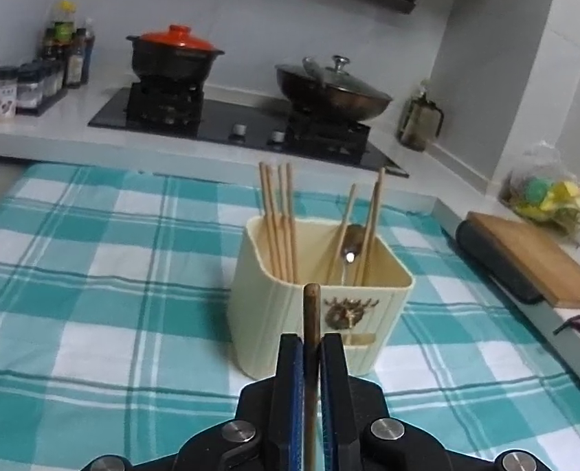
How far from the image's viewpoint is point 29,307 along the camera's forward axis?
0.399 meters

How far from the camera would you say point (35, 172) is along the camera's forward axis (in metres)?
0.666

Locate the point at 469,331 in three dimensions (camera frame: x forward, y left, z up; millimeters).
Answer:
(570, -260, -140)

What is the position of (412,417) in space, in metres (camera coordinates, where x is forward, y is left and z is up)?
(0.406, -0.128, -0.192)

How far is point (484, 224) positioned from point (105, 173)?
0.729 m

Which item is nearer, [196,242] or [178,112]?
[196,242]

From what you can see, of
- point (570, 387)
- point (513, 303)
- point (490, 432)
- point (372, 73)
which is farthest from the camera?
point (372, 73)

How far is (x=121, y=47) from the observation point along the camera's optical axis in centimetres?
112.7

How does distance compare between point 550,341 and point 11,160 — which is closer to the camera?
point 550,341

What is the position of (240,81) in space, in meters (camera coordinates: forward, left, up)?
(1.268, 0.157, 0.483)

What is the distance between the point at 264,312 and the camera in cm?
37.5

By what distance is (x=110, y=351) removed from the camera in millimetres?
386

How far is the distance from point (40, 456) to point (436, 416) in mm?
389

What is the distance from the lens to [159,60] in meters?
0.884

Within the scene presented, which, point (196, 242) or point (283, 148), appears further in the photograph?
point (283, 148)

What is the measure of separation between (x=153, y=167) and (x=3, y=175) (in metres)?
0.322

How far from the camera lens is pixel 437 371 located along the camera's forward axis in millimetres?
481

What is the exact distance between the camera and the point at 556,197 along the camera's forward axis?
2.855ft

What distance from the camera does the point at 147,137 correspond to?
79.3 cm

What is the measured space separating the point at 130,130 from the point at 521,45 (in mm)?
999

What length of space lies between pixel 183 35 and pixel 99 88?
34.0 centimetres

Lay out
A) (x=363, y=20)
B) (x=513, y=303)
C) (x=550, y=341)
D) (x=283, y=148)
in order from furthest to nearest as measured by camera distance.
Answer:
(x=363, y=20) > (x=283, y=148) > (x=513, y=303) > (x=550, y=341)

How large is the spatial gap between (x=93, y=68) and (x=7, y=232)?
836 millimetres
